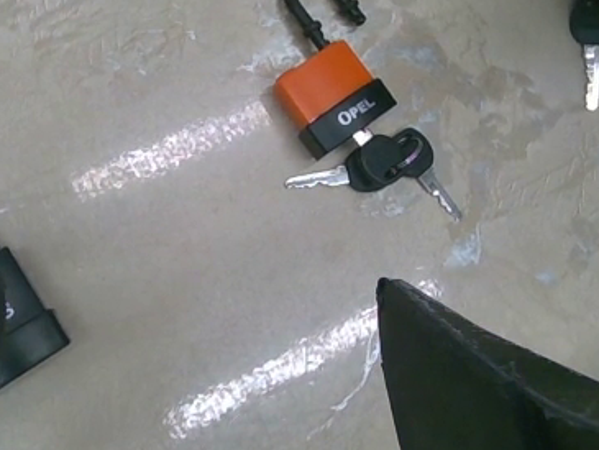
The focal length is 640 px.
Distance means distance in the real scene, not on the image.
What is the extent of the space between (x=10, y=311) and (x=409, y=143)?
0.197 meters

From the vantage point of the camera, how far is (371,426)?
1.026ft

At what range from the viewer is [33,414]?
0.864 ft

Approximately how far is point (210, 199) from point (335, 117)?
0.068 meters

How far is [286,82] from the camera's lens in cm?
29.2

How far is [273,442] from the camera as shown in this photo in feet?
0.973

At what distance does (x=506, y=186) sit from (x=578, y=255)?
0.055 m

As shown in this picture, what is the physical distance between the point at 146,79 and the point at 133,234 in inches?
2.83

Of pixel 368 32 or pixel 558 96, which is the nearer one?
pixel 368 32

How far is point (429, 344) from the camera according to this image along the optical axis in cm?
11.6

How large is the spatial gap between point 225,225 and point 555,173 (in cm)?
18.3

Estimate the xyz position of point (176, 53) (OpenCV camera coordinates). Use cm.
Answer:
(-5.8, -8.1, 29.3)

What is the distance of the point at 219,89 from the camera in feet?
0.981

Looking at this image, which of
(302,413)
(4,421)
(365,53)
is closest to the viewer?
(4,421)

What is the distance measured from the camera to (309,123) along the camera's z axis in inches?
11.48

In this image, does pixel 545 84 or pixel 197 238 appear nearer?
pixel 197 238

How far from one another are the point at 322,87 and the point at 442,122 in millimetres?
77

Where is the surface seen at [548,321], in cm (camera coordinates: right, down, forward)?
(12.7, 4.9, 34.9)

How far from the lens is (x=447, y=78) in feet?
1.115

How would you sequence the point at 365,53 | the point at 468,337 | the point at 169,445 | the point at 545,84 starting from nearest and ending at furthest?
the point at 468,337 → the point at 169,445 → the point at 365,53 → the point at 545,84

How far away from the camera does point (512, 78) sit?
353 millimetres

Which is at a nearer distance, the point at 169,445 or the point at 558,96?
the point at 169,445

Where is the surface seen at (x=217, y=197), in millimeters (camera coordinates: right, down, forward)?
(-38, -13, 296)
